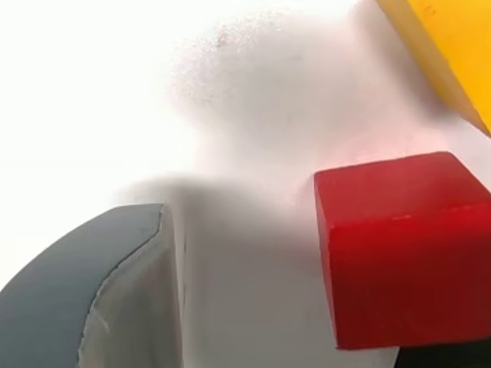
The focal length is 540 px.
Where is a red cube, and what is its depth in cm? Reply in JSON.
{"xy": [408, 224], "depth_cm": 12.9}
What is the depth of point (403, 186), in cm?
14.3
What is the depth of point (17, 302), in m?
0.09
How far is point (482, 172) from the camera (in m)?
0.16
